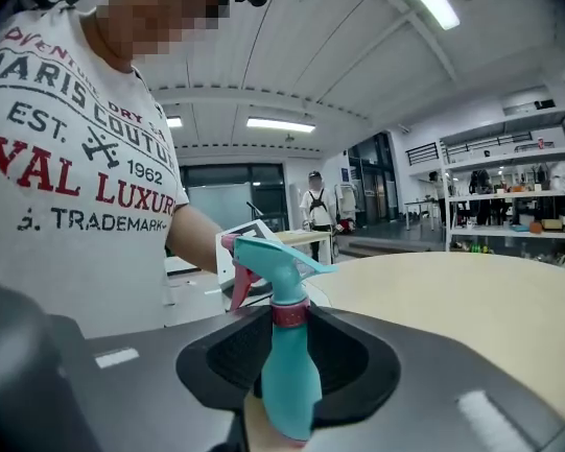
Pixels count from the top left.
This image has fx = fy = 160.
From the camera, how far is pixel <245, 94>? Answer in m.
1.73
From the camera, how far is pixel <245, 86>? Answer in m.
1.65
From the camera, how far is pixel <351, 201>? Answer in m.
4.25
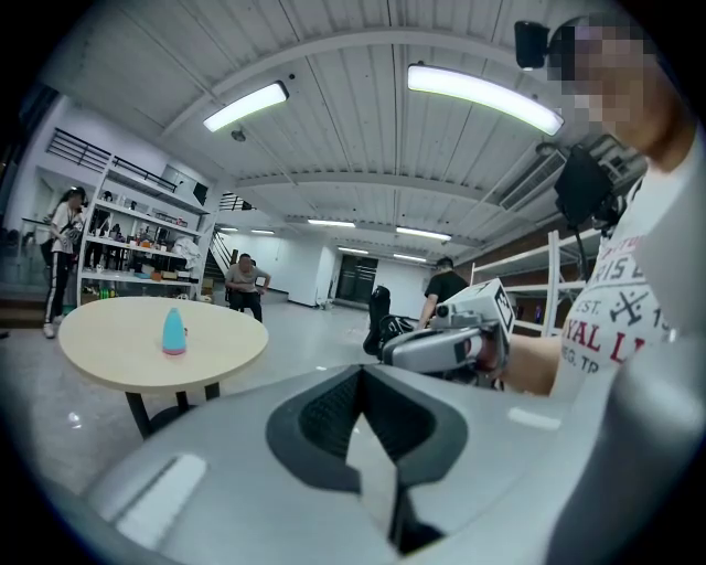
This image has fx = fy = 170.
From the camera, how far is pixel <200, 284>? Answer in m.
2.21
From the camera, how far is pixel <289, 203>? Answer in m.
3.78
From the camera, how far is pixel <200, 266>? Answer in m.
2.18
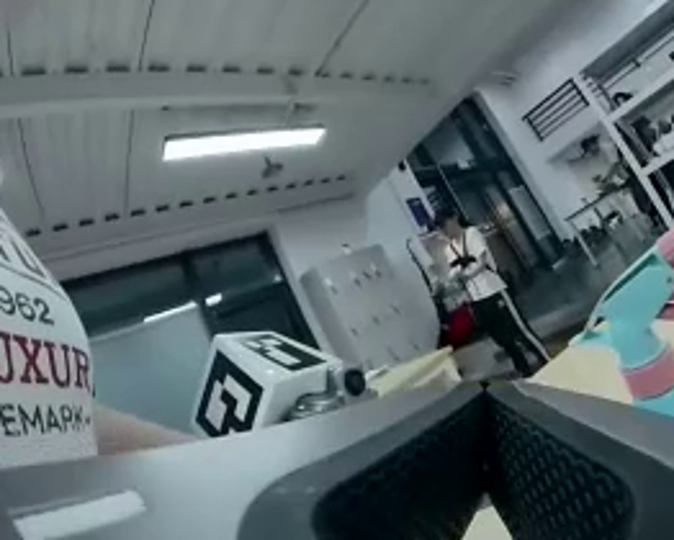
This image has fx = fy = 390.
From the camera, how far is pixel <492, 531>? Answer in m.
0.35
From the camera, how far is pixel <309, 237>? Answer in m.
4.38
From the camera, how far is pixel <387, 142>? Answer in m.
4.02
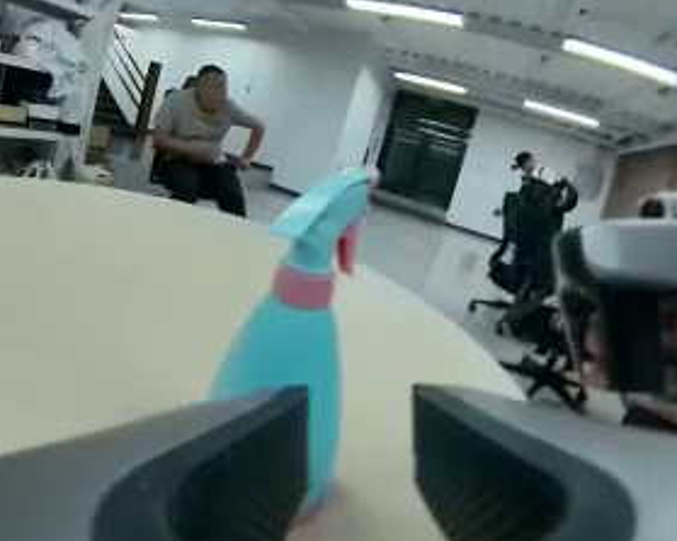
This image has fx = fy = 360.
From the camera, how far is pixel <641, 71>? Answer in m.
2.26
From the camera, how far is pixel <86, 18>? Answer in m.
1.76
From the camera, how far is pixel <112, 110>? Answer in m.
4.72
